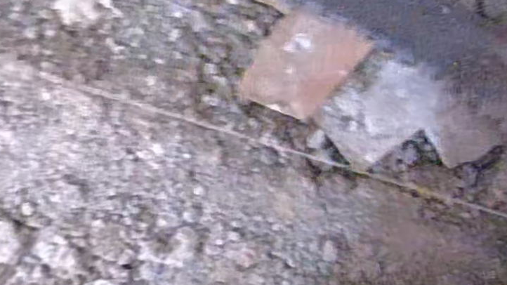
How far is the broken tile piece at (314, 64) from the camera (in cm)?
42.7
